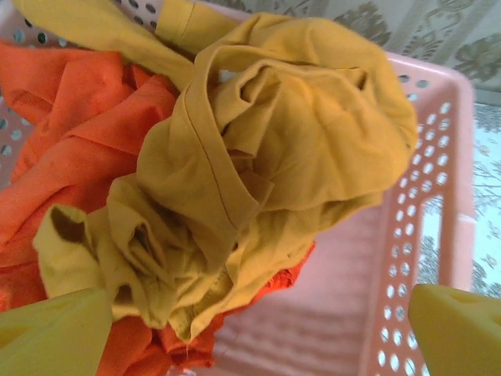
**Where should a text box go to avoid covering the pink basket at column 338, row 324, right or left?**
left

**If the photo were rotated 360 degrees, which side would the pink basket at column 338, row 324 end up on, left or right?**
right

